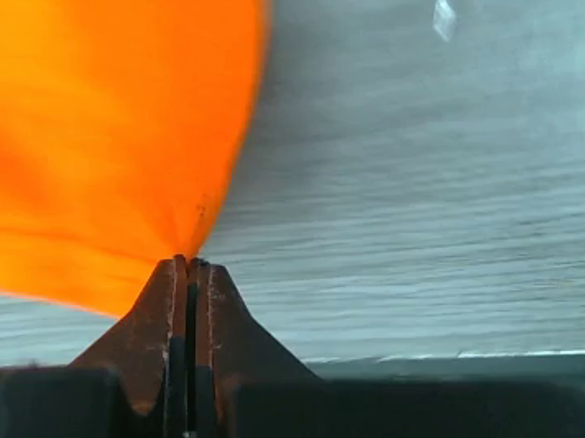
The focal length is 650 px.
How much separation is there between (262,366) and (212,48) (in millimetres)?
93

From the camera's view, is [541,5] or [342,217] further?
[342,217]

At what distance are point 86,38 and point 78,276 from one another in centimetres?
7.4

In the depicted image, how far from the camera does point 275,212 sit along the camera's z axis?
175 millimetres

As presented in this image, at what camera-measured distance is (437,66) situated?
15.2 cm

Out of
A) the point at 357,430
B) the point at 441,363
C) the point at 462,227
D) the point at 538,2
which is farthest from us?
the point at 441,363

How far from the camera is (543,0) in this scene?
0.14 metres

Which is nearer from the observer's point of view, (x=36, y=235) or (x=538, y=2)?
(x=538, y=2)

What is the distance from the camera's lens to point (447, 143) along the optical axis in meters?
0.16

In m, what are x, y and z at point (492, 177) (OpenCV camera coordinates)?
(0.048, -0.010, 0.162)

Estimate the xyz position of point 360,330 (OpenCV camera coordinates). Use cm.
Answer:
(1.9, 3.2, 18.8)

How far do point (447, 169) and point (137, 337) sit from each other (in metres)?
0.09

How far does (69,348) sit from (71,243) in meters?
0.04

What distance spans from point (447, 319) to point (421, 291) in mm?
11

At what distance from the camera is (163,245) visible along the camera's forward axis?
0.18 m

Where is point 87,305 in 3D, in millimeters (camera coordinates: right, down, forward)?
(-64, 27, 196)

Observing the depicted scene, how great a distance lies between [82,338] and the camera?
20.6cm

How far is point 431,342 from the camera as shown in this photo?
0.611 ft

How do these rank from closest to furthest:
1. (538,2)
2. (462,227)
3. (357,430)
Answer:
(357,430) → (538,2) → (462,227)

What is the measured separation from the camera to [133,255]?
7.26 inches

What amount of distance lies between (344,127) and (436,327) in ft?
0.21

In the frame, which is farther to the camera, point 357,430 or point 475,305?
point 475,305

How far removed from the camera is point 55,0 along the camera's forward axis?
153 mm
